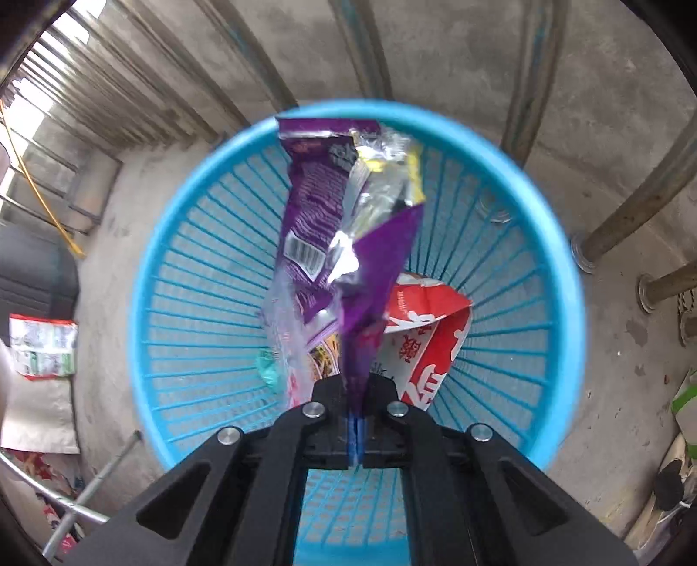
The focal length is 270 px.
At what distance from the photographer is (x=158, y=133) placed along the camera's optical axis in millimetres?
541

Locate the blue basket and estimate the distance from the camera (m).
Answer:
(183, 278), 0.160 m

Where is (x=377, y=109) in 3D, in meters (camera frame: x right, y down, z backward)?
(0.012, -0.076, -0.091)

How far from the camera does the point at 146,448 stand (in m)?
0.375

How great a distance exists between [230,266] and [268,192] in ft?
0.216

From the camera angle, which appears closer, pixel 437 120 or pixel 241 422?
pixel 437 120

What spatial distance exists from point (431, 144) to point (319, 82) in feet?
1.332

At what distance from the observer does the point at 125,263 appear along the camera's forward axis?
0.507 m

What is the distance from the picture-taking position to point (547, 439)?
66 mm

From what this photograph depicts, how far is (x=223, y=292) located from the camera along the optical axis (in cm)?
19.3

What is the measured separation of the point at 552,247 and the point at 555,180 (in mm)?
325

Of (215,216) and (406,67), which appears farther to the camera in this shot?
(406,67)

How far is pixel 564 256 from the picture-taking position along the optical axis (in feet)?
0.229

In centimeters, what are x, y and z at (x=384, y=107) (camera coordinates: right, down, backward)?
(1.5, -7.7, -9.1)

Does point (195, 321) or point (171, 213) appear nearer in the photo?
point (171, 213)

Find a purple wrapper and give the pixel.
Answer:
(349, 243)

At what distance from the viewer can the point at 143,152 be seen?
0.653 metres

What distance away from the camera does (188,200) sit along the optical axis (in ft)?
0.427

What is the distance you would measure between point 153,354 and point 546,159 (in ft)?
1.600
